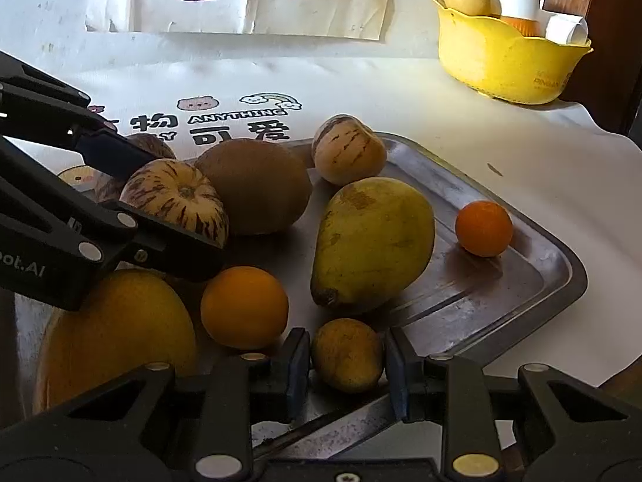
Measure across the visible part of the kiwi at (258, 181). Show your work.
Physical size ≈ 5.3 cm
Opposite edges: (236, 139), (284, 229)
Size in the image = √((284 - 236)² + (229 - 139)²) = 102 px
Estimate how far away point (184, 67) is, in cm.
43.2
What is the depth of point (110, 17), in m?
0.37
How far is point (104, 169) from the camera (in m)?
0.17
